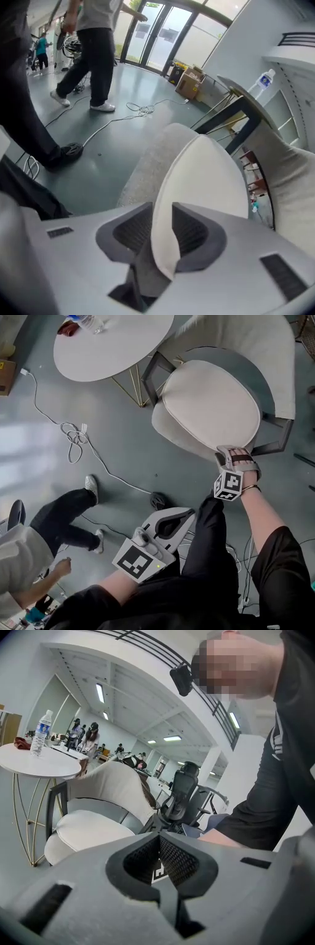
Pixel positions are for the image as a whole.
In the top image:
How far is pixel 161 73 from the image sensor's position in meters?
2.354

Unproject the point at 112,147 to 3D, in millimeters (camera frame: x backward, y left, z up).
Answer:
(-663, 345, 72)

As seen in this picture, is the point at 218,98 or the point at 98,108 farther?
the point at 218,98

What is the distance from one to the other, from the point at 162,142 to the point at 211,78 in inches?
111.11

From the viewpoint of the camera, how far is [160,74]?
2389mm

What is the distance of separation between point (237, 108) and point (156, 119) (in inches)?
36.05

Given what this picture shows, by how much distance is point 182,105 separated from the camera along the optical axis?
5.214 ft

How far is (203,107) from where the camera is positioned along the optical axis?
2106 mm

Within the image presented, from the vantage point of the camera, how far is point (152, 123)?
0.968 m

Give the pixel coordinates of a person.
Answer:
(93,43)

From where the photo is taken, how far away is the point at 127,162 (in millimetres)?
654

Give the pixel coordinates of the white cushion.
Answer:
(204, 178)

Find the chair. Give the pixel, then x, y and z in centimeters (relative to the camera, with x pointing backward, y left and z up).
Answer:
[146, 165], at (-16.3, 2.0, -1.5)

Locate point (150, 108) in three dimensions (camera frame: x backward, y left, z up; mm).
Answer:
(-1114, 95, 628)

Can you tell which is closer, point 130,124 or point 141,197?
point 141,197

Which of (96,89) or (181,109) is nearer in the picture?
(96,89)

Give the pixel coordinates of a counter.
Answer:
(249, 98)

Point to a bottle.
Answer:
(264, 82)

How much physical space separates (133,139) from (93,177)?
1.414 feet

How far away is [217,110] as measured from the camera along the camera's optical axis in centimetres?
240.0

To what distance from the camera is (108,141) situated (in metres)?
0.678

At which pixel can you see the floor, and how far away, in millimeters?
[84,178], 493 millimeters

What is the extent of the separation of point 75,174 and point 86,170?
7.4cm
